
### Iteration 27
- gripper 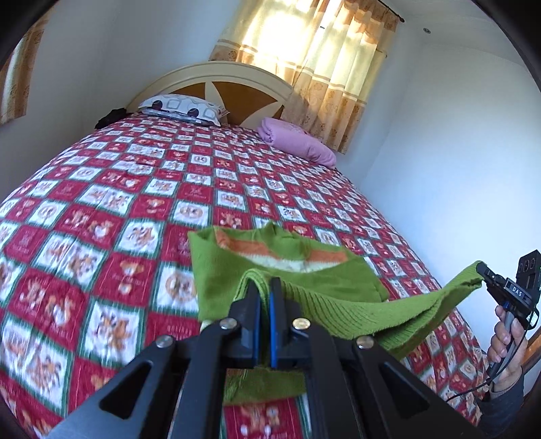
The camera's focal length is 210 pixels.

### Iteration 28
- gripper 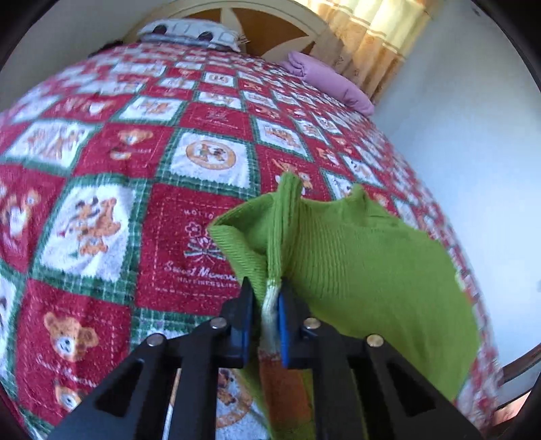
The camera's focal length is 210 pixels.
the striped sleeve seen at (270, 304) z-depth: 10.0 cm

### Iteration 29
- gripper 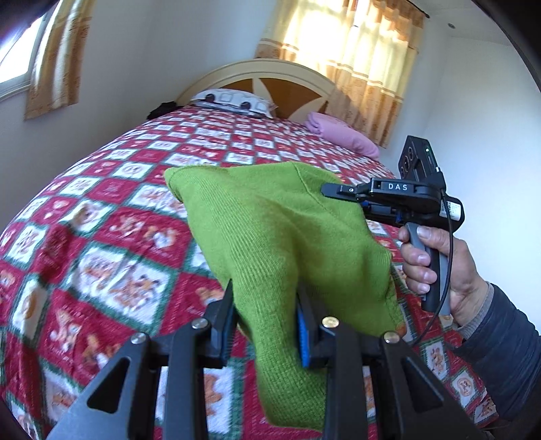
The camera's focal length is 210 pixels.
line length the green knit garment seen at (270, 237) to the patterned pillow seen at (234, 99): 150.2 cm
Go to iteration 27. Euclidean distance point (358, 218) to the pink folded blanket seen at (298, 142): 72.8 cm
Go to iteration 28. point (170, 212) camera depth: 14.0 cm
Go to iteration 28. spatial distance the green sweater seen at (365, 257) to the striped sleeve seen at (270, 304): 12.3 cm
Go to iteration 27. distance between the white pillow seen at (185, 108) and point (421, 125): 215.3 cm
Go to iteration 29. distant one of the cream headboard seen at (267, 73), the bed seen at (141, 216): the cream headboard
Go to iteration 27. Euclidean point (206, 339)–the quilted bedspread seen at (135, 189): 49.6 cm
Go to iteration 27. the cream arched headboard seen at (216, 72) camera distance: 126.5 cm
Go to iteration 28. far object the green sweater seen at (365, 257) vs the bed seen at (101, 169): the green sweater
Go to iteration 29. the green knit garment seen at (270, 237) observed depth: 12.0 cm
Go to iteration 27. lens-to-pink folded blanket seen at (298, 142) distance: 129.2 cm
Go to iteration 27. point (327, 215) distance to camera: 70.9 cm
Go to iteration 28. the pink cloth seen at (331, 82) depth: 86.5 cm
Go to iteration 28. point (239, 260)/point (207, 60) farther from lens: point (207, 60)
